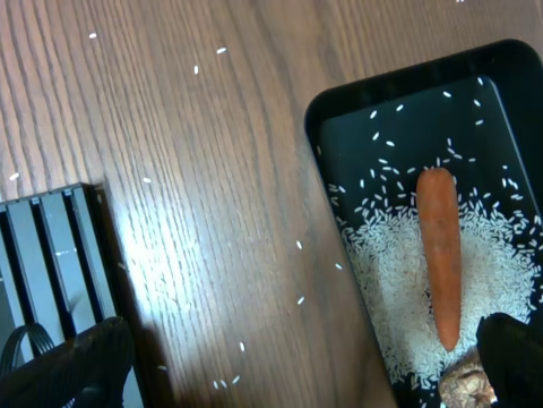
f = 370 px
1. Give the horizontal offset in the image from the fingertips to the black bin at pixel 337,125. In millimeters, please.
24 mm to the right or so.
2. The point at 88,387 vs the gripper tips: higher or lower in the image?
In the image, the point at 88,387 appears lower than the gripper tips.
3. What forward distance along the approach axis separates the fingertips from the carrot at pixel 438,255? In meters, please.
Approximately 0.147 m.
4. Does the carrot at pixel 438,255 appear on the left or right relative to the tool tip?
Looks like right.
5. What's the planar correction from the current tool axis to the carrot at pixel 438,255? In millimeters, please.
Shift 94 mm to the right and 74 mm down.
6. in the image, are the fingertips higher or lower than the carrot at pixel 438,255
In the image, the fingertips appear lower than the carrot at pixel 438,255.
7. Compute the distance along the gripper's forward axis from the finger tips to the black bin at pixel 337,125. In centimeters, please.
Close to 20.8 cm.
